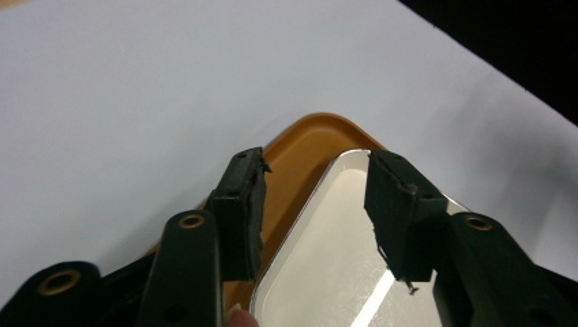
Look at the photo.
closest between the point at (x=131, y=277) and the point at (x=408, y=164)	the point at (x=131, y=277)
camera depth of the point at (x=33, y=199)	17.4 cm
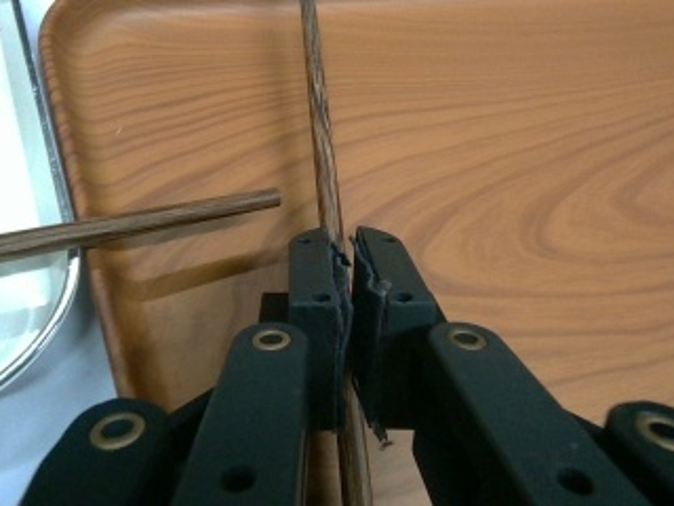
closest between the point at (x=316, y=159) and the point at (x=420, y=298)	the point at (x=420, y=298)
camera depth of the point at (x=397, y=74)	17.2 cm
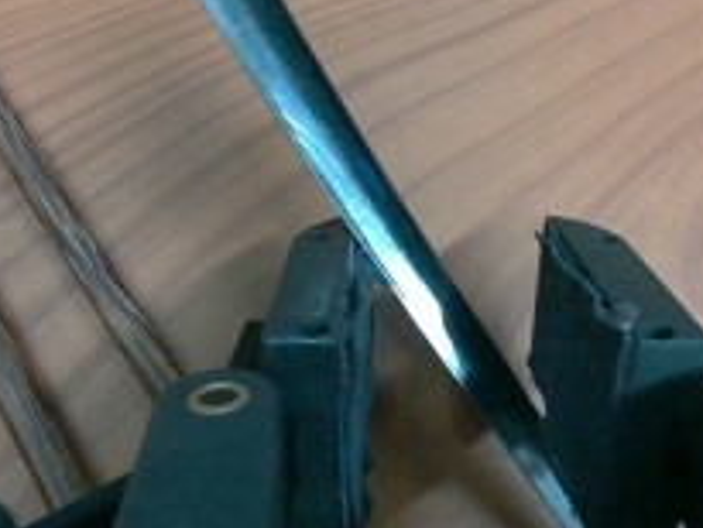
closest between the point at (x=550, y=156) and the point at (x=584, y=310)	the point at (x=584, y=310)
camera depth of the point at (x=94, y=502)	6.7 cm
